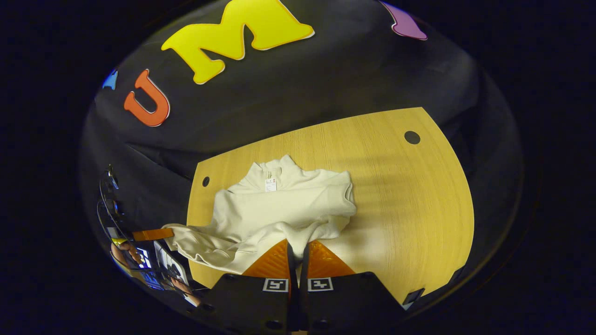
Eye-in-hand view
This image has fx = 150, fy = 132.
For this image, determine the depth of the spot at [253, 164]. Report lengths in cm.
52.8

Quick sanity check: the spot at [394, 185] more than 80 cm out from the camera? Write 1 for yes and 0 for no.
0

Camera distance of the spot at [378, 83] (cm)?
33.6

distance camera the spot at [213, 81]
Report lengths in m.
0.301

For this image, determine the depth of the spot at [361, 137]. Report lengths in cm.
45.6

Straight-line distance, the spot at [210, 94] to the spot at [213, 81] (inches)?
2.1

